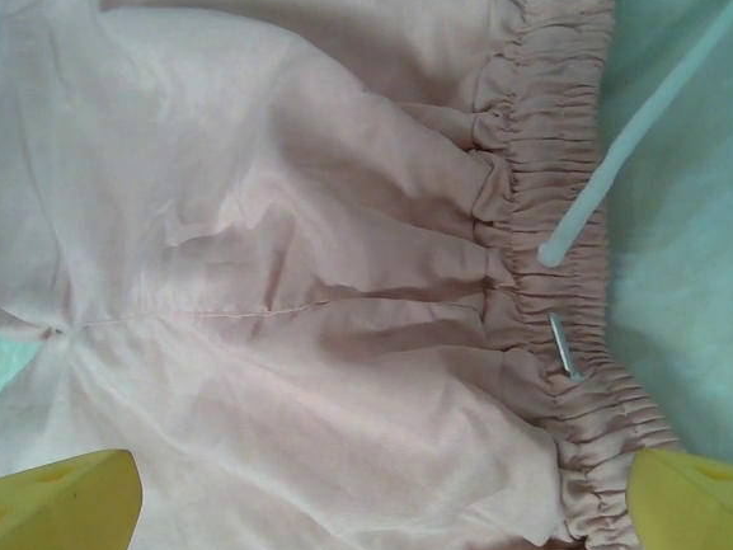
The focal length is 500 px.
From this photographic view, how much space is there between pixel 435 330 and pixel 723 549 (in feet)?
0.37

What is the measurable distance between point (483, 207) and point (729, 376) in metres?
0.10

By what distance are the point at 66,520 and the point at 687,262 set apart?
0.567 feet

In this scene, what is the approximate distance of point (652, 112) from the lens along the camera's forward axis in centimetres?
16.5

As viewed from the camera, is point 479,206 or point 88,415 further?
point 88,415

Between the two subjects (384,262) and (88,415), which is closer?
(384,262)

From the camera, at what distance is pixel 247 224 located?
0.703 feet

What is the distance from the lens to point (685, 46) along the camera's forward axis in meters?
0.16

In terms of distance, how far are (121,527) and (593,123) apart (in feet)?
0.57

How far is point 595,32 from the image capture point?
169 mm

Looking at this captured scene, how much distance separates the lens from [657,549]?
83 mm

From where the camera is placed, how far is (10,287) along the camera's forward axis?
1.105 ft

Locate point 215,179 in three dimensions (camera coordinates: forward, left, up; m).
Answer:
(0.243, 0.072, 0.046)

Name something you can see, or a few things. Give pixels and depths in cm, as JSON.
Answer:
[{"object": "gathered elastic waistband", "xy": [572, 267], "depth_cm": 16.7}, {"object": "white drawstring", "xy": [649, 111], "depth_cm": 16.5}]

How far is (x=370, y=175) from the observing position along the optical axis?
0.641 ft

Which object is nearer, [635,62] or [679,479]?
[679,479]

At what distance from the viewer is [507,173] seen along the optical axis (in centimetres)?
18.2

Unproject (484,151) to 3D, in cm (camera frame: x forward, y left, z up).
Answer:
(19.1, -4.5, 4.7)
